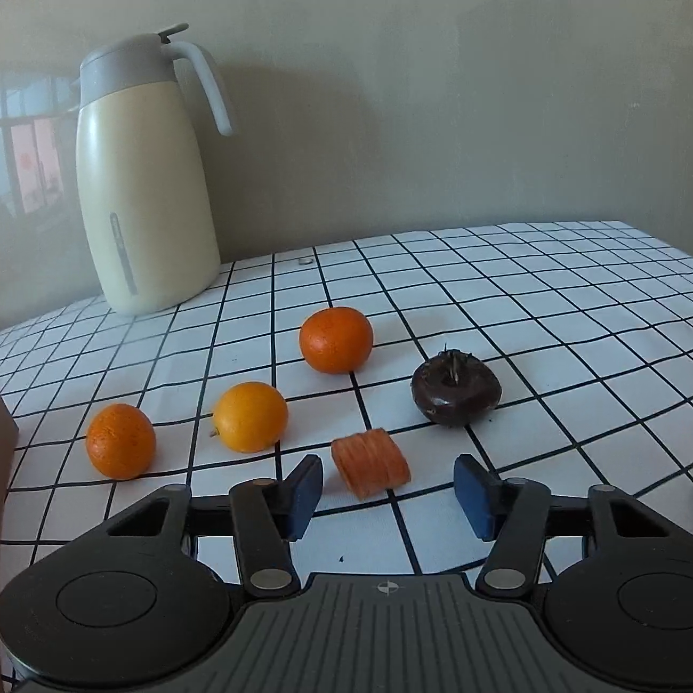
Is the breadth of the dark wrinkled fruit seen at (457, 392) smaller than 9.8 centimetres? Yes
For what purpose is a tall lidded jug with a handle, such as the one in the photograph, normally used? It is normally used for holding and pouring drinks or water.
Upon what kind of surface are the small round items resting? A white surface with a black grid pattern.
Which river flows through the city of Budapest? The Danube.
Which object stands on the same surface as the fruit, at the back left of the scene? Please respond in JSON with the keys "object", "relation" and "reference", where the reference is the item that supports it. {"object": "cream jug with a grey lid and handle", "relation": "on", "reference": "white tablecloth with black grid lines"}
